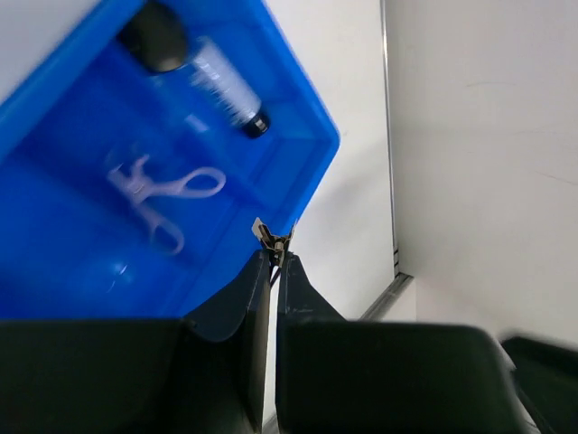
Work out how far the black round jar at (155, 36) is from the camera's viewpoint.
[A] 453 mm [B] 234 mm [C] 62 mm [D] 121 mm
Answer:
B
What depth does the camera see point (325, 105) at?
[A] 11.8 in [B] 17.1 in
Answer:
B
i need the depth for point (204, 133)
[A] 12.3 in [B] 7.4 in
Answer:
A
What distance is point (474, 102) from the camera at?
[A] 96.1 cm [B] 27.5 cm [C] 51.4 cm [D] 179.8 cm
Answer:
C
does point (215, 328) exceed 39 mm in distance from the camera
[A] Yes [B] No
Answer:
A
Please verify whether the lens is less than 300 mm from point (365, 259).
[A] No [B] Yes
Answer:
A
